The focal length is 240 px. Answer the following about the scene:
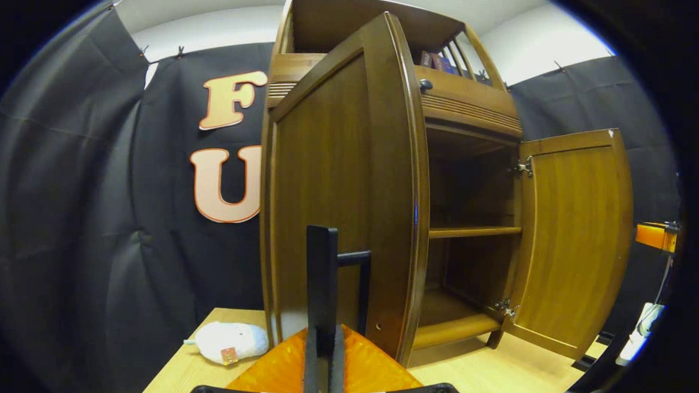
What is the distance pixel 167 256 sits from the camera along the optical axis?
26.64 inches

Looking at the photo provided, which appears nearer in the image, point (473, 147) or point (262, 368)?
point (262, 368)

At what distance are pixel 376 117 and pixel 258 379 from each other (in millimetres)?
173

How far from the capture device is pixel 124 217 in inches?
22.32

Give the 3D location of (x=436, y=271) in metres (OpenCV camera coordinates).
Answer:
(0.294, 0.272, 0.714)

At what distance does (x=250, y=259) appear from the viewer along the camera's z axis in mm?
752

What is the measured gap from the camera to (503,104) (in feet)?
1.356

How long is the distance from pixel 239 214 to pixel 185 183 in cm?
25.0

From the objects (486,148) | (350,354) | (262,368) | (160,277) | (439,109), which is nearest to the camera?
(262,368)

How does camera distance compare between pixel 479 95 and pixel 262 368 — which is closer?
pixel 262 368

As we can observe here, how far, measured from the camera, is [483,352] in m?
0.404

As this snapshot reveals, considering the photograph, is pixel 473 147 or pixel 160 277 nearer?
pixel 473 147

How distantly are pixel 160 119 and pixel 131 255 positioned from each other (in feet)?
2.048

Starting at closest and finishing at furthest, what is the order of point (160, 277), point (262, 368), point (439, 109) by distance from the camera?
point (262, 368), point (439, 109), point (160, 277)

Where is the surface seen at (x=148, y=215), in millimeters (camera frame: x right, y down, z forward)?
(-731, 58, 642)

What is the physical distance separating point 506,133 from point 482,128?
2.69 inches

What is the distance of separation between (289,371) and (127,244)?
0.896 m

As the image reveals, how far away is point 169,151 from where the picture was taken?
71.3 centimetres

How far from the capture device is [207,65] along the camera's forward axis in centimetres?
75.4

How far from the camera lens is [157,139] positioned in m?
0.701

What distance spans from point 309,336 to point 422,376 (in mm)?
456

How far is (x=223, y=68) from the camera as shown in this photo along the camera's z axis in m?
0.773

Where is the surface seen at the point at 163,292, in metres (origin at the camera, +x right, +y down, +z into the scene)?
(-0.703, 0.400, 0.629)
